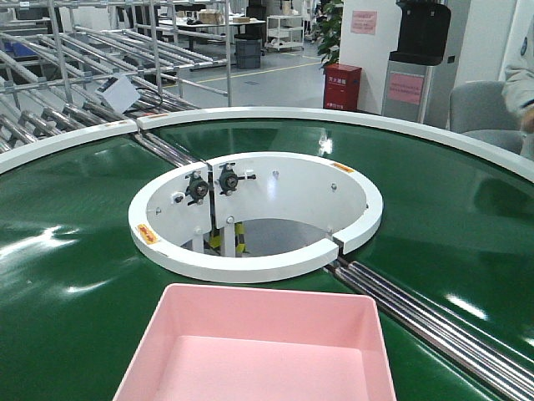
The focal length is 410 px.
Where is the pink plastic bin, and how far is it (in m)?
(194, 332), 0.679 m
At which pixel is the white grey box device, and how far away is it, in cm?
(118, 91), 200.8 cm
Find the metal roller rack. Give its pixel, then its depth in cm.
(66, 66), 219.3 cm
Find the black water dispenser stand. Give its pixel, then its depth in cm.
(419, 77), 321.0 cm
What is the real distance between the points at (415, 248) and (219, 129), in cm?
105.2
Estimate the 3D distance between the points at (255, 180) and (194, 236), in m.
0.262
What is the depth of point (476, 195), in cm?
116.9
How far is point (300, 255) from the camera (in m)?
0.824
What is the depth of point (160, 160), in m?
1.360
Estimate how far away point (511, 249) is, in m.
0.919
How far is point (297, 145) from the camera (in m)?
1.502
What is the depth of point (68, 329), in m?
0.707
